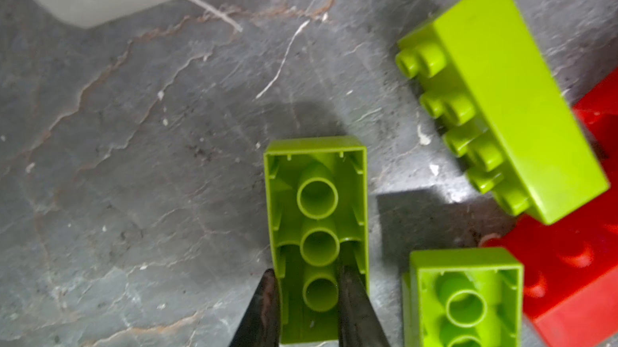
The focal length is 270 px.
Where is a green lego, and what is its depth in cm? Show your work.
Location: (471, 55)
Edge pixels: (444, 13), (565, 215)
Size in pixels = sqrt((565 - 444)**2 + (215 - 13)**2) = 235 px
Real size ~ 6.3 cm
Distance = focal length * real size / size in pixels = 270 * 6.3 / 235 = 7.2 cm
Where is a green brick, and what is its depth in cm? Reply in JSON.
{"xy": [460, 286], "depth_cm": 8.7}
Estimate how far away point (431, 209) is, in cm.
10.9
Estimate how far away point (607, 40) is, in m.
0.099
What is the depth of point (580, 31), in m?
0.098
